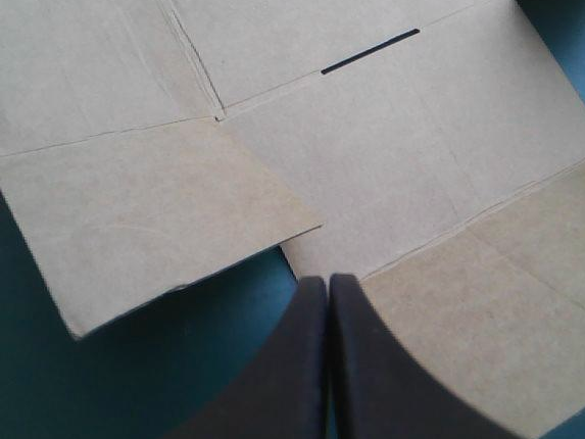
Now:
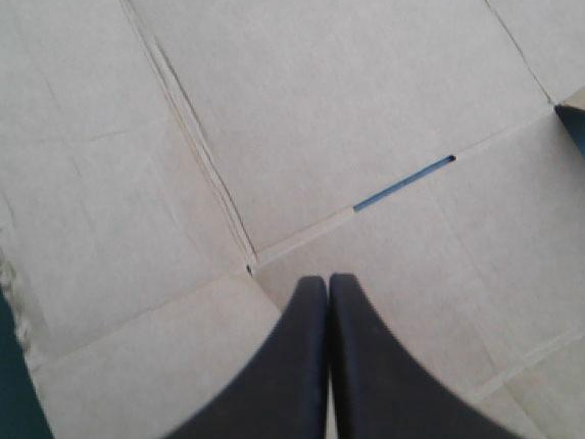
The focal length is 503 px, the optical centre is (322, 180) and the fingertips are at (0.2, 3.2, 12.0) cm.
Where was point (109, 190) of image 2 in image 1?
[78, 31]
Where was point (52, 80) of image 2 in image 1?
out of view
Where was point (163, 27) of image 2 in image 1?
out of view
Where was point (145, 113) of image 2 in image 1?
out of view
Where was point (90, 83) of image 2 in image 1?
out of view
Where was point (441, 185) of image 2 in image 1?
[406, 53]
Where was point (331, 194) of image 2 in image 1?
[299, 59]
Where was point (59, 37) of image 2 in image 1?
out of view
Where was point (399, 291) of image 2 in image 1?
[365, 144]
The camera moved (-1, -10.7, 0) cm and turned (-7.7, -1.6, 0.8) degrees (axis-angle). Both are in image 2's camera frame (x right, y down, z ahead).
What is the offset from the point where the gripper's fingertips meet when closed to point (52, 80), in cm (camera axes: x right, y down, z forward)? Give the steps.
Match in image 1: out of view, so can't triangulate
Estimated depth ~ 25.2 cm
Right of the camera ~ -13.3 cm
Down from the camera ~ -4.9 cm
Offset = (right, down, depth) - fingertips = (-13.3, -4.9, 25.2) - (0.2, 3.2, 12.0) = (-13.5, -8.1, 13.2) cm
Is that point where the fingertips would close? no
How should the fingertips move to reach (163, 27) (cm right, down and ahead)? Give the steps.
Match in image 1: out of view, so can't triangulate
Estimated depth ~ 26.0 cm
Right of the camera ~ -8.1 cm
Down from the camera ~ -7.8 cm
Offset = (right, down, depth) - fingertips = (-8.1, -7.8, 26.0) - (0.2, 3.2, 12.0) = (-8.3, -11.0, 14.0) cm
Is that point where the fingertips would close? no
